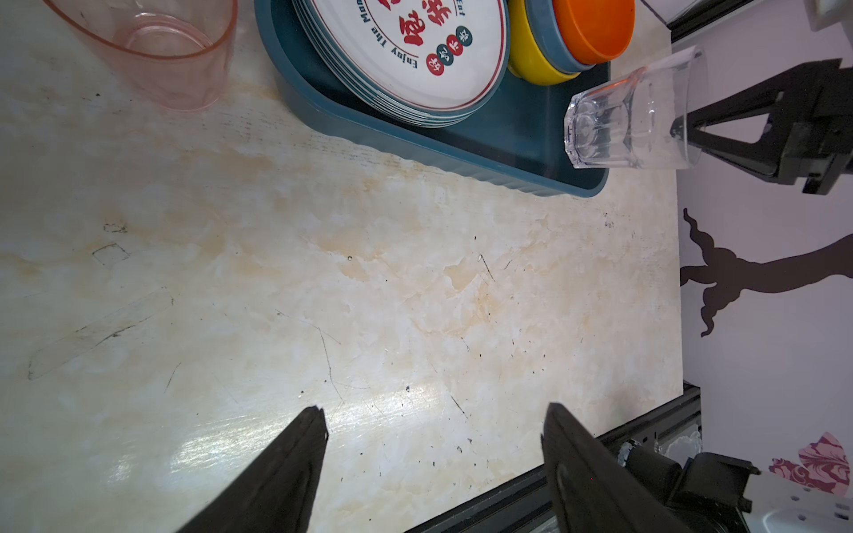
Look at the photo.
the pinkish translucent plastic cup depth along approach from the fingertips:
6.8 in
the dark teal shallow plastic bin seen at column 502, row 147 depth along approach from the fingertips:
11.8 in
the yellow bowl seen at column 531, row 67 depth along approach from the fingertips:
12.0 in
the pinkish translucent plastic cup up/down from approach axis (gripper frame):
up 4.5 in
Vertical direction from the tool axis to the dark teal shallow plastic bin in wrist view:
up
